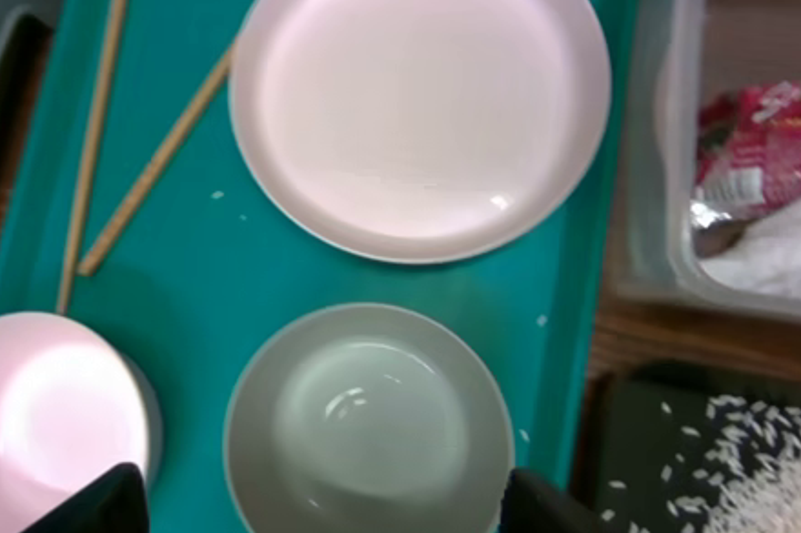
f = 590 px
L/R of the round white plate at [421, 82] w.r.t. gripper: right
the small round white bowl at [31, 413] distance from fingertips: 25.8 cm
distance, fingertips to the smooth teal rectangular plastic tray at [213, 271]: 22.8 cm
gripper approach offset of the round white plate at [421, 82]: 25.0 cm
